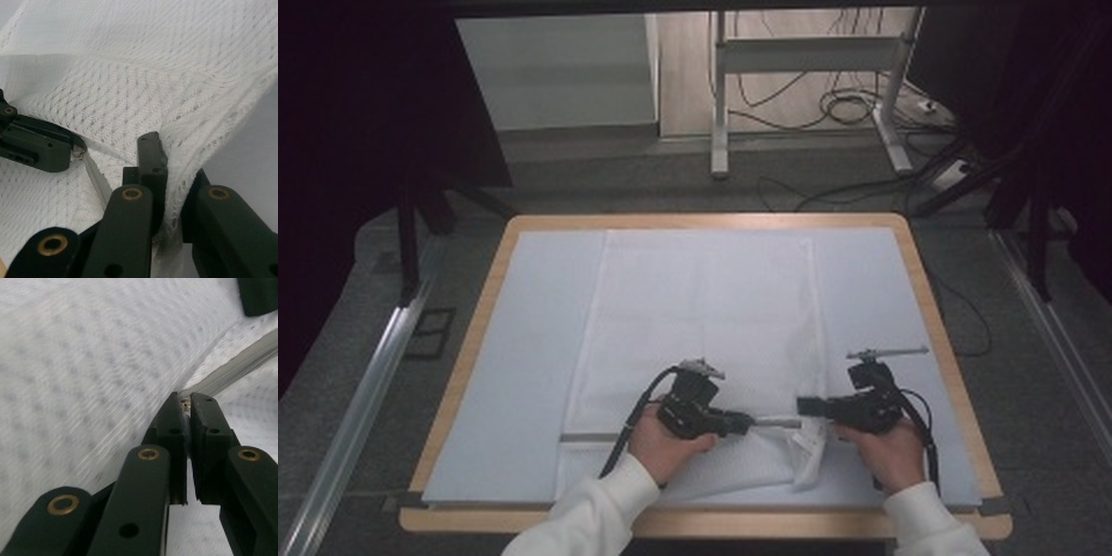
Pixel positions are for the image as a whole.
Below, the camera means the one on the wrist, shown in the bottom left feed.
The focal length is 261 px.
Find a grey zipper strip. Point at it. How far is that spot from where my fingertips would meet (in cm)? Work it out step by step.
Where the fingertips would meet: at (189, 426), depth ≈ 11.2 cm
Grey zipper strip: at (247, 362), depth ≈ 14.9 cm
Ahead = object depth − fingertip depth = 14.9 − 11.2 = 3.7 cm
Right of the fingertips ≈ 3.6 cm
Down from the fingertips ≈ -3.6 cm
Straight-line distance = √(ahead² + right² + down²) = √(3.7² + 3.6² + (-3.6)²) = 6.3 cm
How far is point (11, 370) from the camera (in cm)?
10.1
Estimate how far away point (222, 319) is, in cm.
16.2
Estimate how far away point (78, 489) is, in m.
0.06
